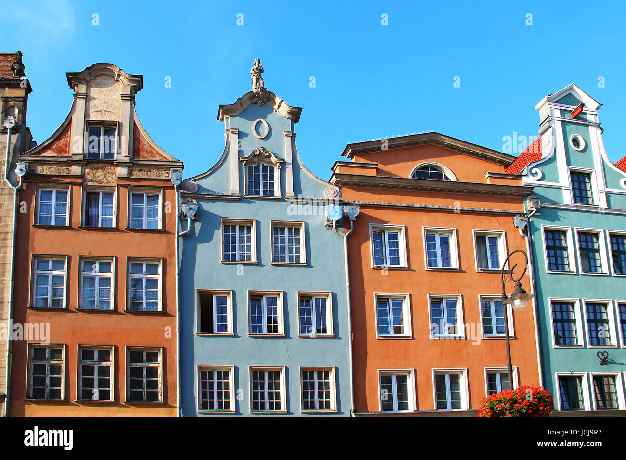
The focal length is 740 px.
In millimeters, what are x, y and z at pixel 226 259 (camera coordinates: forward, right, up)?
(30172, -3521, -1180)

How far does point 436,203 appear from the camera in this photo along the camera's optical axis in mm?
33469

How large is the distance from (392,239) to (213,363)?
955 centimetres

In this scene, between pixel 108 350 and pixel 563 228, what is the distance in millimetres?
21040

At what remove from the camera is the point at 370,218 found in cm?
3231

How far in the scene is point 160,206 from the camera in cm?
3022

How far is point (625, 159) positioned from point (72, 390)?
3227 centimetres

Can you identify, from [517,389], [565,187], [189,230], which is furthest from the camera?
[565,187]

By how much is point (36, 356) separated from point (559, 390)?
2138 cm

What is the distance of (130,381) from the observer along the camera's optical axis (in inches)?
1099

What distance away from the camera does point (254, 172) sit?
31906 millimetres

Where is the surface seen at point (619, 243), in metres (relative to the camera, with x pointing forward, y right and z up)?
(35.53, 14.60, -0.65)

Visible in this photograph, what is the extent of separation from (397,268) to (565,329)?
27.1 ft

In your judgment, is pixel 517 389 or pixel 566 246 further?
pixel 566 246

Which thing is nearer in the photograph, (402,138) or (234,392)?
(234,392)

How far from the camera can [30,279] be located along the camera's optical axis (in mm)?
28188

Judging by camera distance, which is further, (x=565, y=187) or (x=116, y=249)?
(x=565, y=187)

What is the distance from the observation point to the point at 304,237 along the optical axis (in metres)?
31.1

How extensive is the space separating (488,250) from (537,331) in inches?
161

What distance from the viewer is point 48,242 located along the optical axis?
28.8 m

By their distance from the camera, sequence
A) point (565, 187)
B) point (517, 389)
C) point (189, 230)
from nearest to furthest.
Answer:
1. point (517, 389)
2. point (189, 230)
3. point (565, 187)

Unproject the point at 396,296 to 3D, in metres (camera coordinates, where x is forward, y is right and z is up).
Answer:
(31.47, 3.51, -2.80)

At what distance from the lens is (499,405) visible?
24750 millimetres
